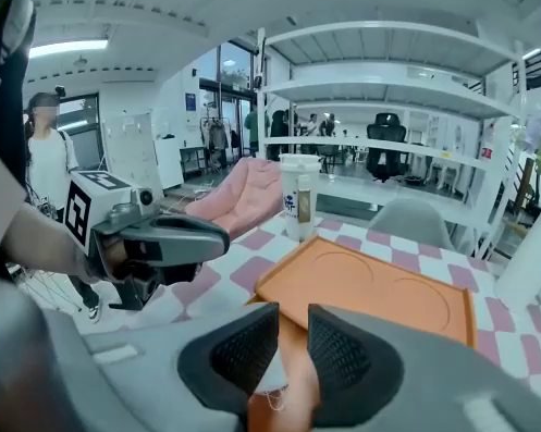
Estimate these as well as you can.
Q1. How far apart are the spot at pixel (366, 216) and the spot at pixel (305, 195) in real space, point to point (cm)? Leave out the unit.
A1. 176

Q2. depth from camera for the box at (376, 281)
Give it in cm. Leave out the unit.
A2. 17

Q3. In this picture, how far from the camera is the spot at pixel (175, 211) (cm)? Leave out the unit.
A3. 253

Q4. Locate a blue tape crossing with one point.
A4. Not in view

